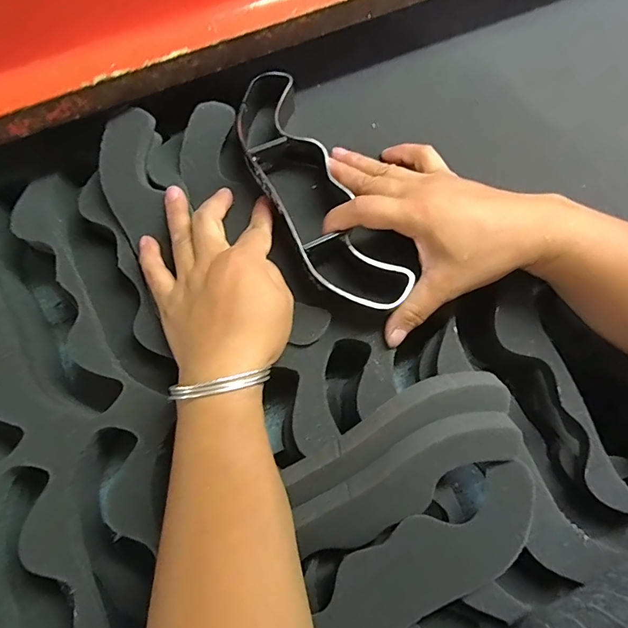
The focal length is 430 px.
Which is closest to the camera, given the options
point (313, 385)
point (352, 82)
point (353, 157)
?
point (313, 385)

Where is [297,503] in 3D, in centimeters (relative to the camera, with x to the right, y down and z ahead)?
(-1.1, 12.2, 27.5)

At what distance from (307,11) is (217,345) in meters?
0.25

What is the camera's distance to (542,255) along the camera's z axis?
27.2 centimetres

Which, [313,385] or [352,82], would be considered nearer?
[313,385]

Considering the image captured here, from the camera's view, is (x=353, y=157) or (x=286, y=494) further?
(x=353, y=157)

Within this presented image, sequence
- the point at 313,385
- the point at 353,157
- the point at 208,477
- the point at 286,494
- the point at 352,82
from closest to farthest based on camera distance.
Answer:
the point at 208,477 < the point at 286,494 < the point at 313,385 < the point at 353,157 < the point at 352,82

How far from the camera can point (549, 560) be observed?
0.28m

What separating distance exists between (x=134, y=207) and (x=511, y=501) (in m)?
0.34

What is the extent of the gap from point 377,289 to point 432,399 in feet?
0.34

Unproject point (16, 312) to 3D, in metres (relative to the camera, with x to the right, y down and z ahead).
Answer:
(-0.236, -0.002, 0.335)

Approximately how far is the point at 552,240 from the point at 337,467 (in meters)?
0.20

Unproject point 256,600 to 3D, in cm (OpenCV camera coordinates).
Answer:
(-3.0, 14.8, 21.9)

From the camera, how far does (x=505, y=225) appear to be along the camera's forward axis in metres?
0.27

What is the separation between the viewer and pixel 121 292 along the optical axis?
0.36 metres

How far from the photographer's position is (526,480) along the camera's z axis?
273 millimetres

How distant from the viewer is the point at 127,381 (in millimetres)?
307

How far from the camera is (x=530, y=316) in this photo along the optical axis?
12.63 inches

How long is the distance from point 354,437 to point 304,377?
0.188 ft

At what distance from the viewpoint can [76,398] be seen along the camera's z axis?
352mm

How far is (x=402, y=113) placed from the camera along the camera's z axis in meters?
0.37

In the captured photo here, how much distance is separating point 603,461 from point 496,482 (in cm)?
9.1

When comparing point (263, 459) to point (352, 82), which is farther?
point (352, 82)
